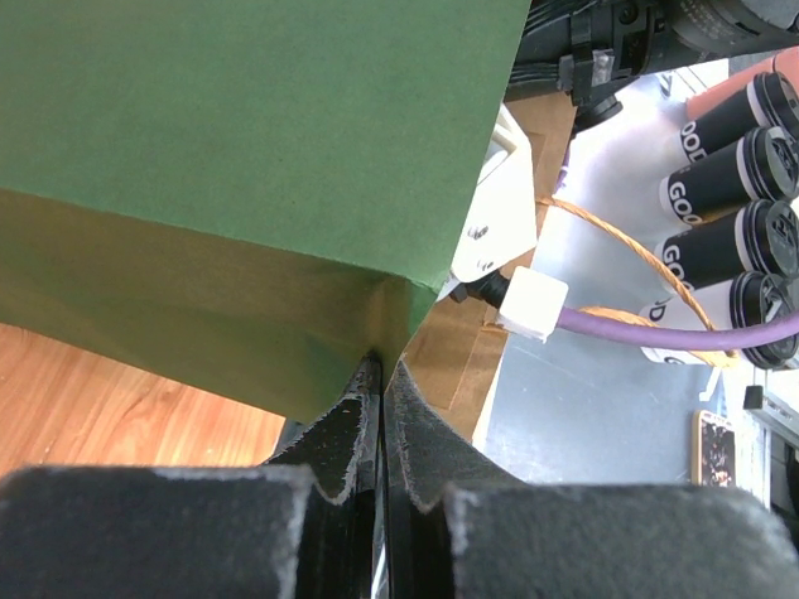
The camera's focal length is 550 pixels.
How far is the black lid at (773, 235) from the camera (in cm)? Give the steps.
Physical size ~ 7.0 cm
Opposite edges: (773, 202), (773, 273)
Apparent size = 273 - 202 = 71 px
Distance = focal length * physical size / apparent size = 550 * 7.0 / 71 = 54.2 cm
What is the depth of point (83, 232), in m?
0.121
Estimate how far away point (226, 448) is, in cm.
32.8
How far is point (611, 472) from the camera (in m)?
0.512
